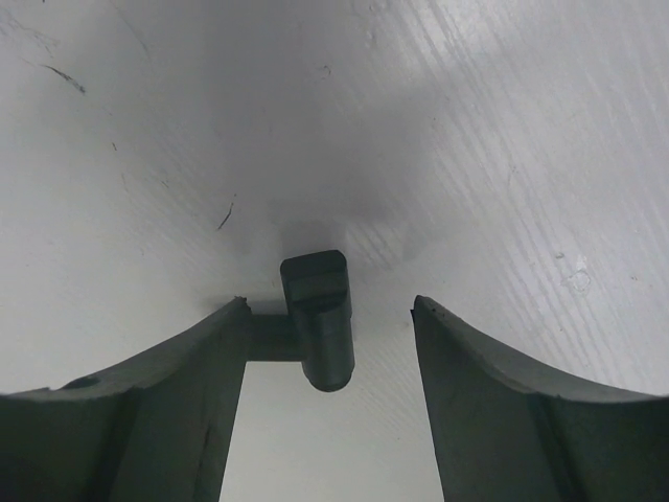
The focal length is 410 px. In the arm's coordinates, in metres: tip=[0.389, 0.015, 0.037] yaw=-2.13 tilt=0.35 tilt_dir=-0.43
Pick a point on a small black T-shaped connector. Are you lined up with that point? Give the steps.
Small black T-shaped connector: pixel (319, 315)
Where the gripper would land: (333, 289)
Offset right in the image ≈ -0.006 m
Offset up in the image ≈ -0.009 m
Image right, in the arm's axes = (cos(yaw), sin(yaw)) = (cos(-2.13), sin(-2.13)) = (-0.531, -0.848)
Image up, in the arm's axes = (-sin(yaw), cos(yaw)) = (0.848, -0.531)
Move = offset right × image right + offset up × image up = -0.006 × (-0.531, -0.848) + (-0.009) × (0.848, -0.531) = (-0.004, 0.010) m
Target = tip + move = (0.389, 0.015) + (-0.004, 0.010) = (0.385, 0.025) m
Length of the move = √((-0.004)² + 0.010²) = 0.011 m
Lined up (within 0.02 m)? 0.011 < 0.02, so yes
